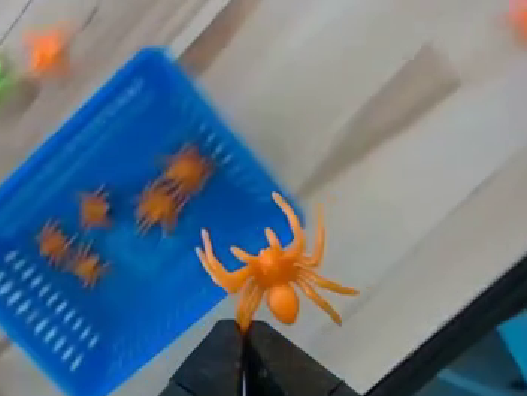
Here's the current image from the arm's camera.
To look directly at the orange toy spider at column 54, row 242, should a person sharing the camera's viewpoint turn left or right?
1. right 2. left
2
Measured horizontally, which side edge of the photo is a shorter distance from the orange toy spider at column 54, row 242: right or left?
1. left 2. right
1
